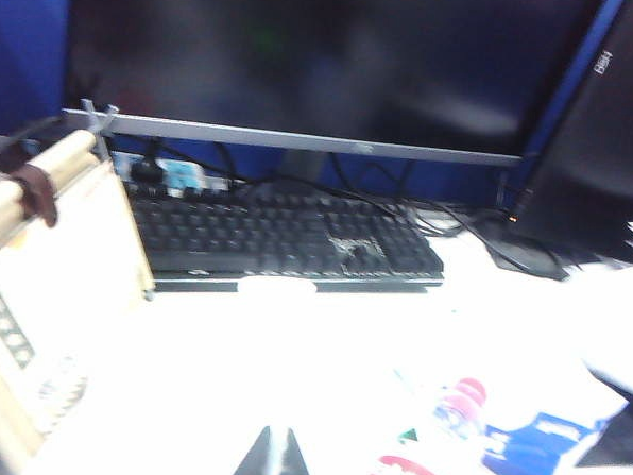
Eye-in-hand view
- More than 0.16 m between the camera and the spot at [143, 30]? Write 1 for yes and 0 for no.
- 1
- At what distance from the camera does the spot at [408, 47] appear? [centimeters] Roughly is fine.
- 51 cm.
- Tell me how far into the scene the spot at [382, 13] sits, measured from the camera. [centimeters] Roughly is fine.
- 47 cm.
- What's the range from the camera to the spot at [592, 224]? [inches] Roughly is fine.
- 29 in.
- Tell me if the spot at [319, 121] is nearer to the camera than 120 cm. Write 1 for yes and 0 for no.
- 1
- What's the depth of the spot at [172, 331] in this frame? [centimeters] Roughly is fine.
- 42 cm.
